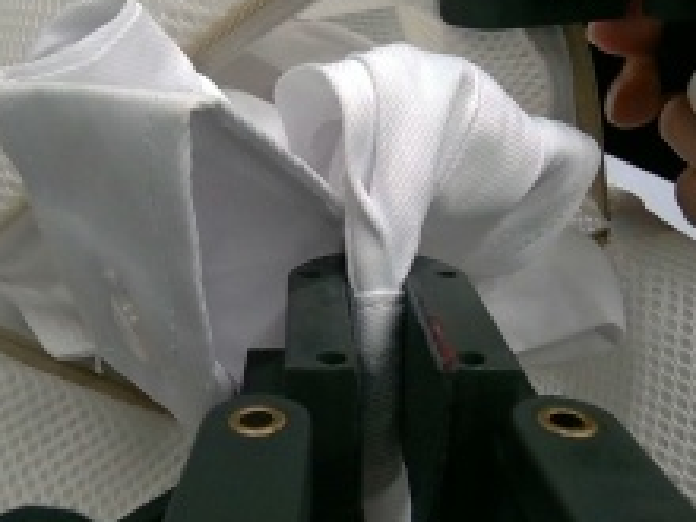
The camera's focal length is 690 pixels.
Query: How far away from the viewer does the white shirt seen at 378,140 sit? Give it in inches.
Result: 4.1 in
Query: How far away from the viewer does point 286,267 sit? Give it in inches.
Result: 4.5 in
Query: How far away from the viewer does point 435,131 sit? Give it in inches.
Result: 4.2 in
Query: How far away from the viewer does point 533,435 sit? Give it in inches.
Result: 2.8 in
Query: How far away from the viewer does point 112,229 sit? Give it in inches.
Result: 3.9 in
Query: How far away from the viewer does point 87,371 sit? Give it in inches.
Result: 6.0 in
